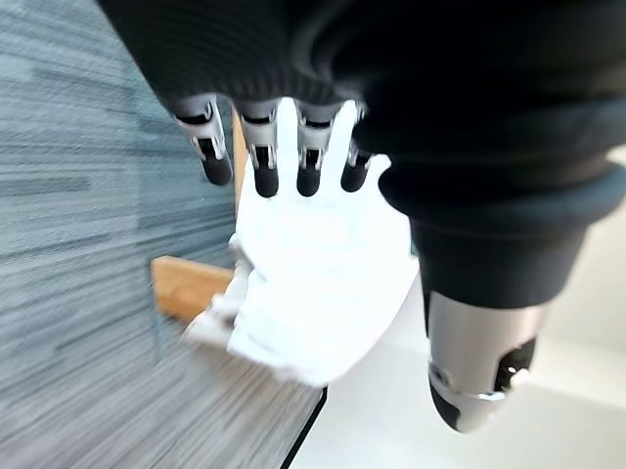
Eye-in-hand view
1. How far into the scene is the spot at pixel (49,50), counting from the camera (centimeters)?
approximately 49.2 cm
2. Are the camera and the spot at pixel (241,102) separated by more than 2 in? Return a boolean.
true
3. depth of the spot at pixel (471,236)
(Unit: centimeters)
approximately 8.6 cm
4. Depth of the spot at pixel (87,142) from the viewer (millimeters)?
approximately 564 mm
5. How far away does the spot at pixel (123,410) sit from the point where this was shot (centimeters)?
approximately 70.3 cm
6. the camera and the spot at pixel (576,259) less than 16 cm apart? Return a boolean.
true
